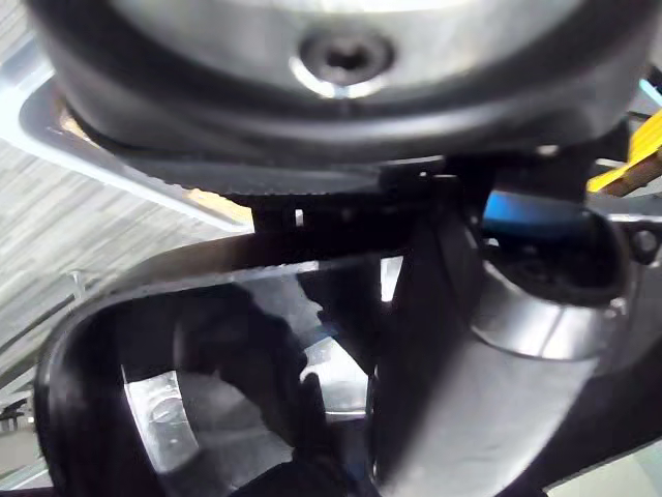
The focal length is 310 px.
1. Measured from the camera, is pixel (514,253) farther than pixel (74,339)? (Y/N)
N
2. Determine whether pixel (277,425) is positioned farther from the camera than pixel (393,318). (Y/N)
Y
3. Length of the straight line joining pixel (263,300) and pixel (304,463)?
Approximately 6.0 cm.
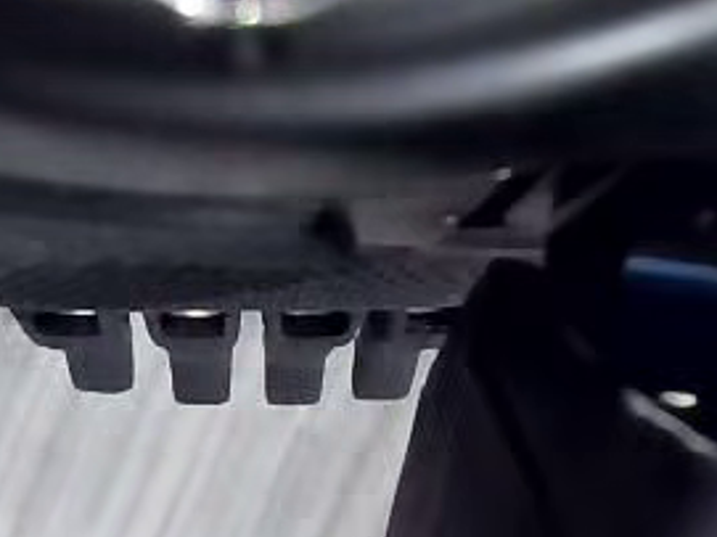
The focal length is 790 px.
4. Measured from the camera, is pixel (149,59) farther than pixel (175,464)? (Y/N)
N
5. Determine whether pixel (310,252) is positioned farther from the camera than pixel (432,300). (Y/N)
N
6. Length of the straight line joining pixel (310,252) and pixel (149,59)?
Approximately 2.6 cm.
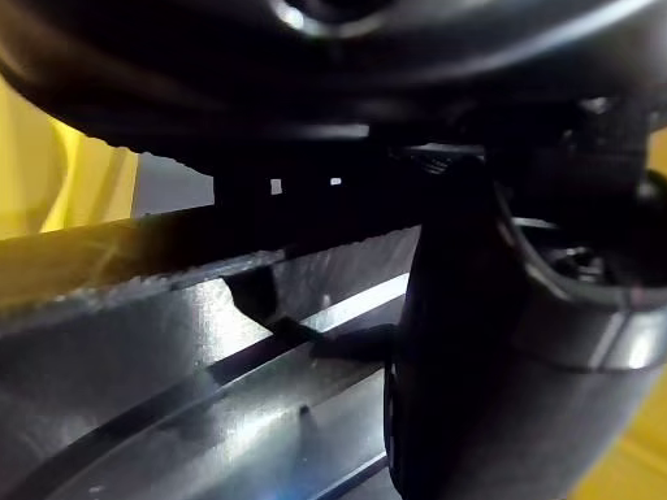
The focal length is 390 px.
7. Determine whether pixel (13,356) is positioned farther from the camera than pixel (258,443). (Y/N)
N
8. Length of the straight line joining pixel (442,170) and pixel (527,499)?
Approximately 6.5 cm.
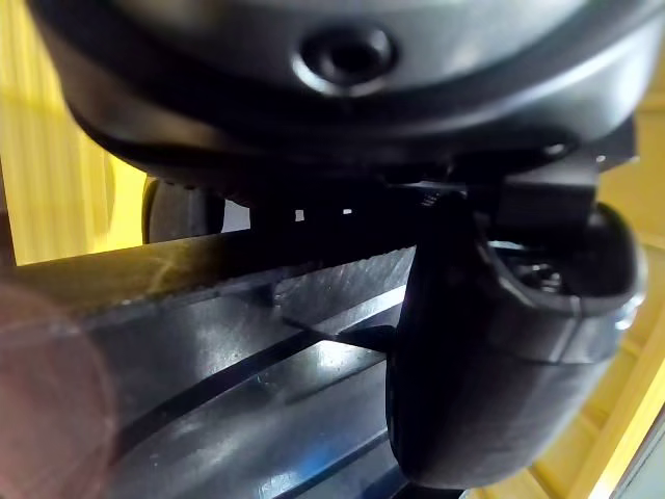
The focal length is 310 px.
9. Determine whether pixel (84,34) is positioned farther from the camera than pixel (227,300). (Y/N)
N
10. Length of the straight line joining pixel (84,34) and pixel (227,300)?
Approximately 5.0 cm.
